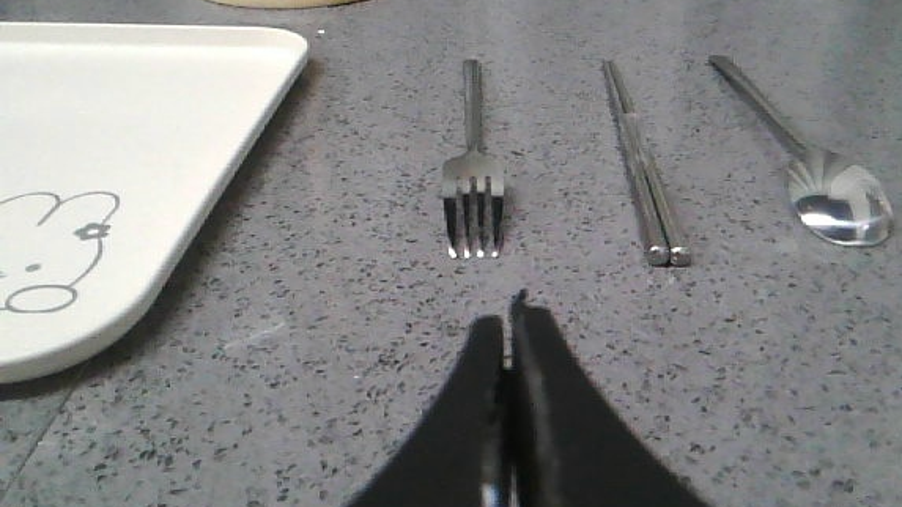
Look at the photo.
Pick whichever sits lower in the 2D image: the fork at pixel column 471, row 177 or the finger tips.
The finger tips are lower in the 2D image.
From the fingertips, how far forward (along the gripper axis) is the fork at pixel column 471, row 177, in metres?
0.170 metres ahead.
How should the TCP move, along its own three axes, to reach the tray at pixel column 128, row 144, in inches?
The hand-frame displacement from the fingertips to the tray at pixel column 128, row 144 is 6.5 inches to the left, 1.6 inches down and 8.6 inches forward.
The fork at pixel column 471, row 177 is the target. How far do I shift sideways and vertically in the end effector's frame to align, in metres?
To line the gripper up with the fork at pixel column 471, row 177 in its own frame, it should move 0.014 metres to the left and 0.037 metres down.
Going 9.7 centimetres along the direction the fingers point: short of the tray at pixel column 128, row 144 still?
Yes.
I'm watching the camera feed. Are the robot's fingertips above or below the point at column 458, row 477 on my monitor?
In the image, the robot's fingertips are above the point at column 458, row 477.
